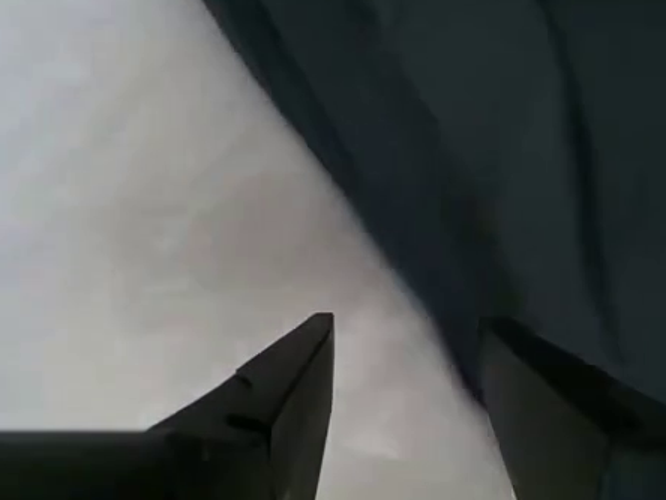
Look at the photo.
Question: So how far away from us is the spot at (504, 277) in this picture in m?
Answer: 0.143m

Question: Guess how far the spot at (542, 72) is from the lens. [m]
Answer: 0.133m

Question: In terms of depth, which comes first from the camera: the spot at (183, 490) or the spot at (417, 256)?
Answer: The spot at (183, 490)

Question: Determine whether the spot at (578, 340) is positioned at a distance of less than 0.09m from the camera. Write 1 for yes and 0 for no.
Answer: 0

